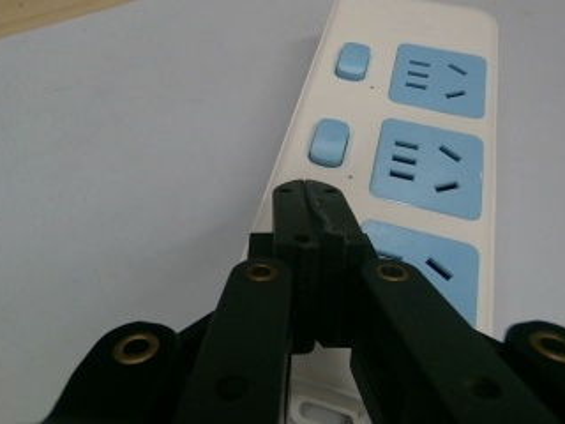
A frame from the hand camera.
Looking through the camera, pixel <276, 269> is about 2.9 inches away.
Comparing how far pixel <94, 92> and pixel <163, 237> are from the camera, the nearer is pixel <163, 237>.
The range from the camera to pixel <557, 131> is 6.7 inches.
